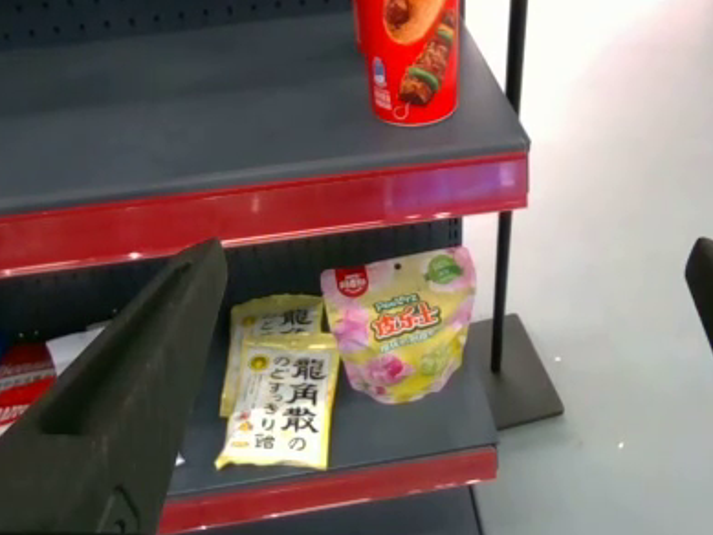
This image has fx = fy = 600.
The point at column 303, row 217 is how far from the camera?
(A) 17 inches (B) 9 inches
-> A
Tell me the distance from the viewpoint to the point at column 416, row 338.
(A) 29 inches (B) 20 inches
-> A
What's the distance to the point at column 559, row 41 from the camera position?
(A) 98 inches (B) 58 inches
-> A
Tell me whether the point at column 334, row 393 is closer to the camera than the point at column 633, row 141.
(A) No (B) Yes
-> B
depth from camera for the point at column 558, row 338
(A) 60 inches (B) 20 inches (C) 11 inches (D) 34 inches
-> A
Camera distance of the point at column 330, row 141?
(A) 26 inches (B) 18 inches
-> B
